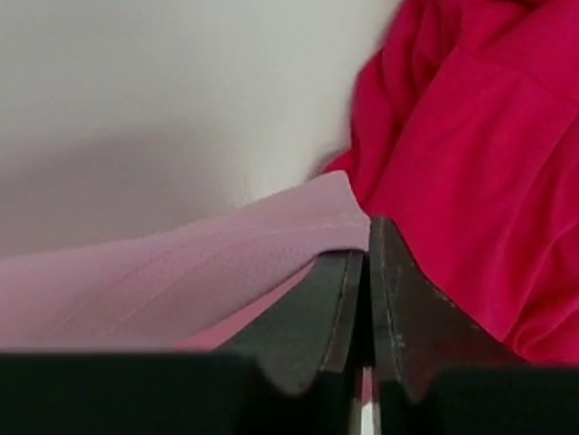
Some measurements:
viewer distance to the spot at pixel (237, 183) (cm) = 34
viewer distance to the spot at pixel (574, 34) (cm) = 32
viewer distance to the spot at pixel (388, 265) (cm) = 11
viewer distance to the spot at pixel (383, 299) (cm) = 10
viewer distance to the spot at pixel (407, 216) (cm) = 32
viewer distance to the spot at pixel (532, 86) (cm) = 32
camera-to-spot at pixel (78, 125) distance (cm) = 32
